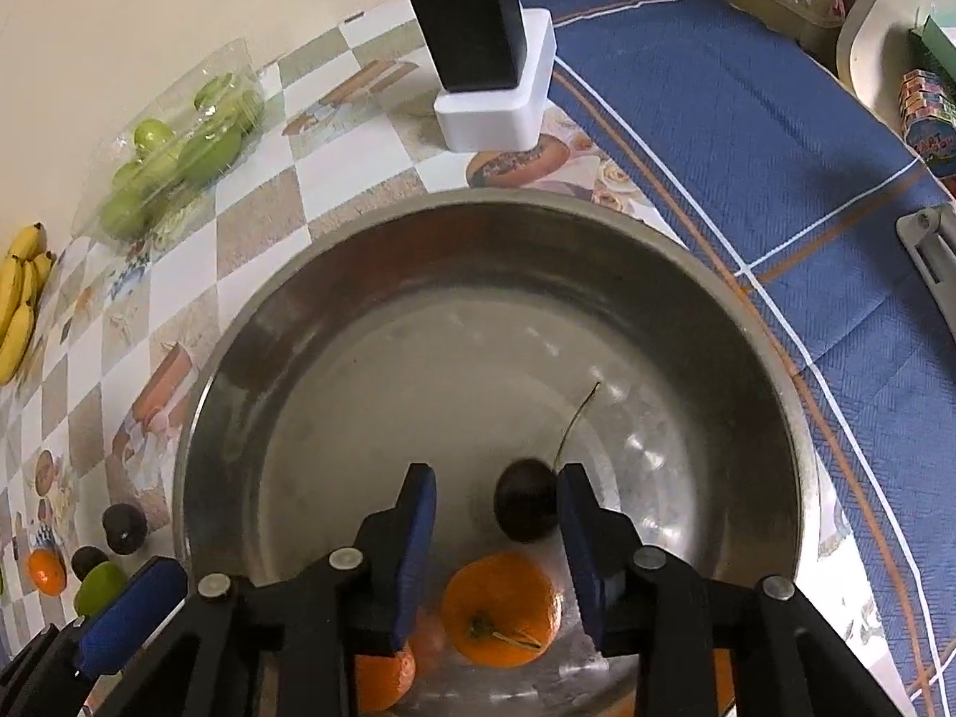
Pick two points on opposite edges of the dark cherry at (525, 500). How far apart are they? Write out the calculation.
True size ~ 3.1 cm
Edge pixels: (524, 457), (526, 543)
Apparent size = sqrt((526 - 524)**2 + (543 - 457)**2) = 86 px
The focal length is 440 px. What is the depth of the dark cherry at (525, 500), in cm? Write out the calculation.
Distance from the camera = focal length * true size / apparent size = 440 * 3.1 / 86 = 15.9 cm
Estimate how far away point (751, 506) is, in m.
0.12
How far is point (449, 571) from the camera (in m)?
0.15
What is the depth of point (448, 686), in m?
0.13
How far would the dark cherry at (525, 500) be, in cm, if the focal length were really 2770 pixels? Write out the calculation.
Distance from the camera = focal length * true size / apparent size = 2770 * 3.1 / 86 = 99.8 cm
